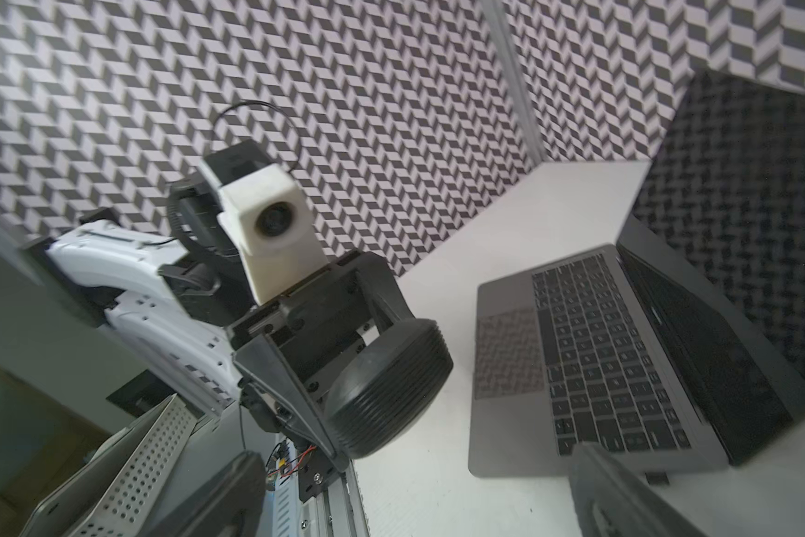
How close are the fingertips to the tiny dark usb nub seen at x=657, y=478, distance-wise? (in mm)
About 268 millimetres.

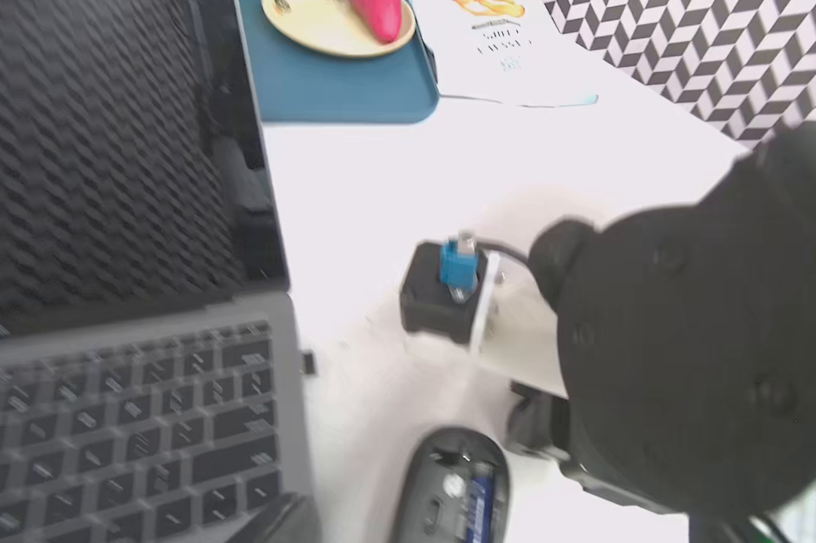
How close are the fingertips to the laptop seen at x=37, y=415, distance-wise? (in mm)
About 240 millimetres.

